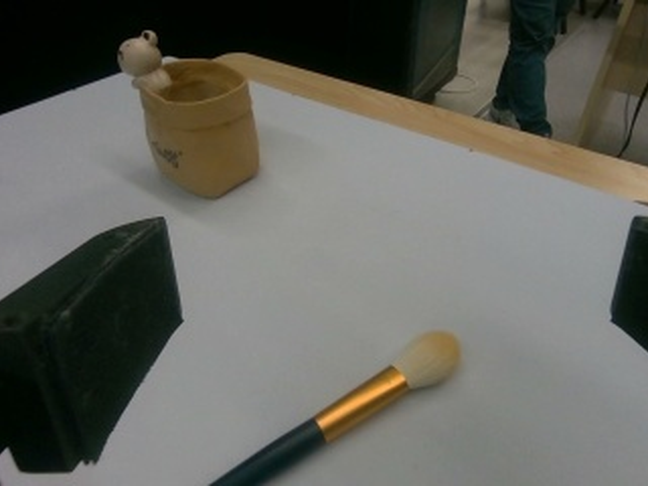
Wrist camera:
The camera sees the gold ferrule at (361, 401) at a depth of 200 mm.
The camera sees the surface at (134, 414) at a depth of 215 mm.
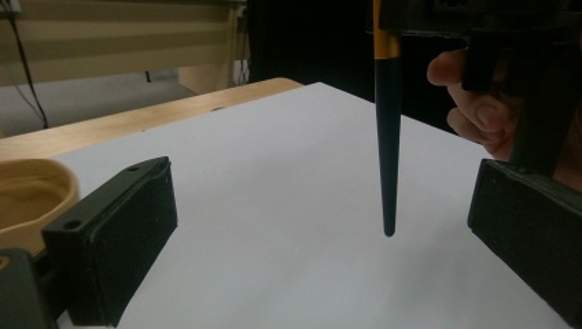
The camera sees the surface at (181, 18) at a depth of 1541 mm.
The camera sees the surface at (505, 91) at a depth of 156 mm.
